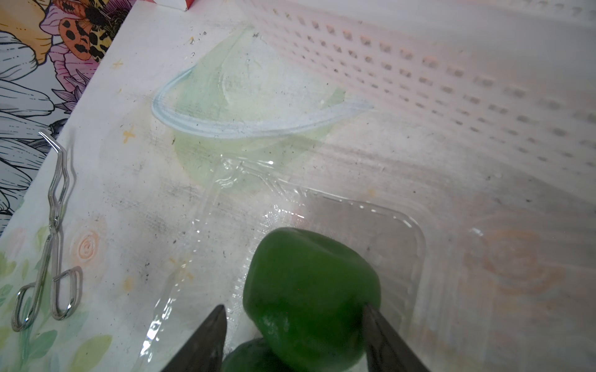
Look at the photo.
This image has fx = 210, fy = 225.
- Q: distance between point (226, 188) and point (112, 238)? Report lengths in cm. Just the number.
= 14.7
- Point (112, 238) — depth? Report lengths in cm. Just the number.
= 22.9
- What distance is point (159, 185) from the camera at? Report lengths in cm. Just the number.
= 22.8
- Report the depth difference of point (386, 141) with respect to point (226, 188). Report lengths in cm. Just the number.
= -3.5
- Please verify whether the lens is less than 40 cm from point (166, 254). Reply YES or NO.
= YES.
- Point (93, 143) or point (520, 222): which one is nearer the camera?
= point (520, 222)
